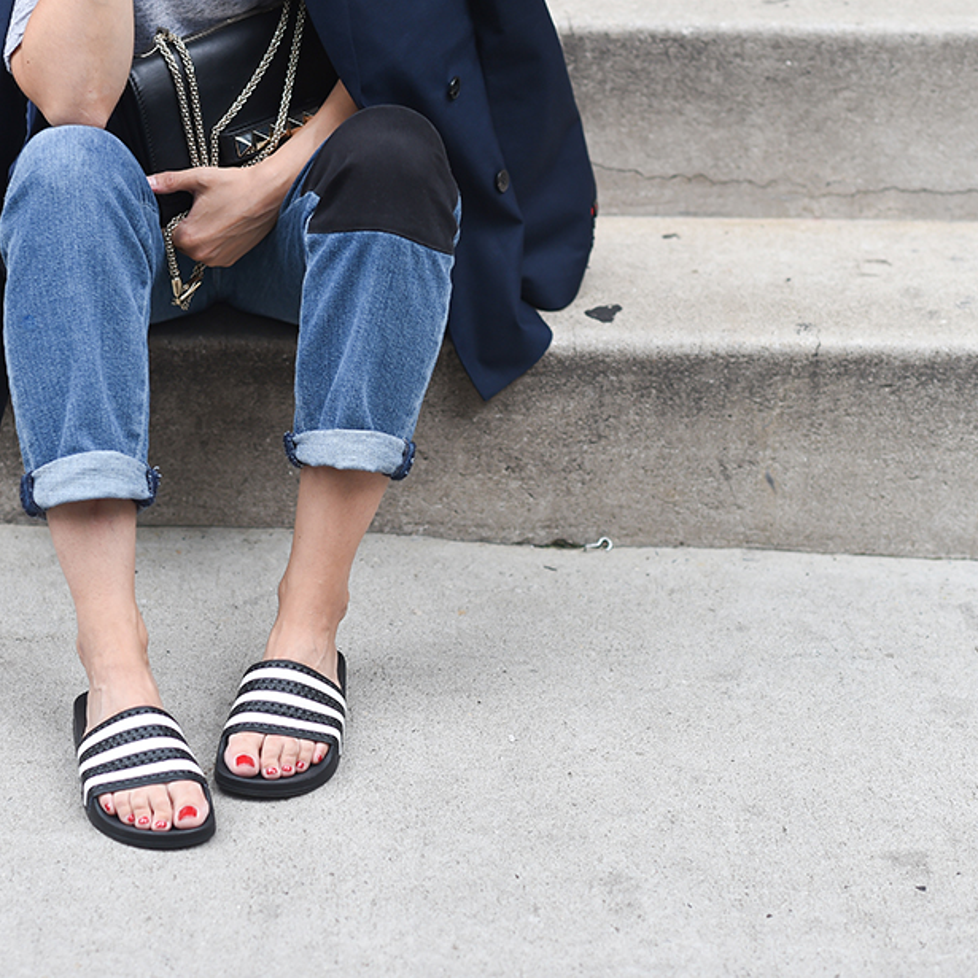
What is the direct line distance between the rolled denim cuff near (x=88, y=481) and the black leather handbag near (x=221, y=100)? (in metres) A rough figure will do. 0.4 m
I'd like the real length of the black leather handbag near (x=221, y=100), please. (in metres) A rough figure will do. 0.2 m
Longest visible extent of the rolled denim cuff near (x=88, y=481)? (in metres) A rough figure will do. 0.1 m
